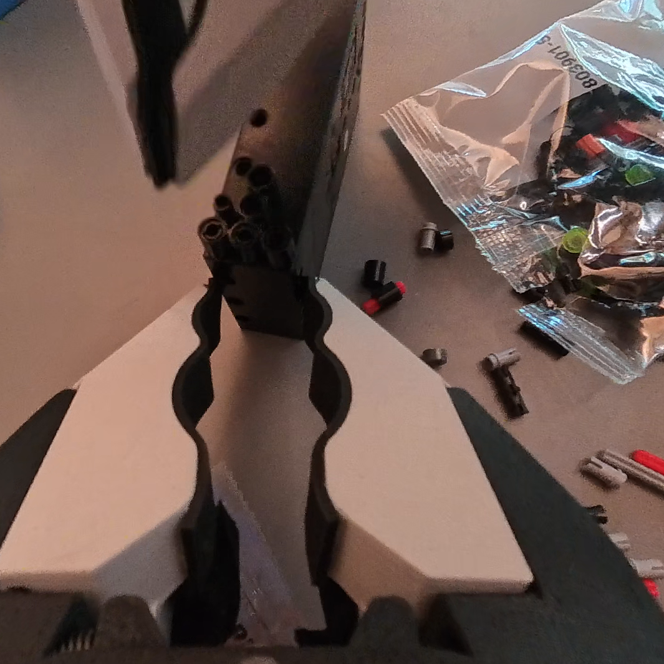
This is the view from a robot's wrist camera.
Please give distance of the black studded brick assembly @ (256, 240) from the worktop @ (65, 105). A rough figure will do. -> 160 mm
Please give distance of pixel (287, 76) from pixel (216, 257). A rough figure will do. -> 56 mm
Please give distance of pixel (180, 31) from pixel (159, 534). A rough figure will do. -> 83 mm
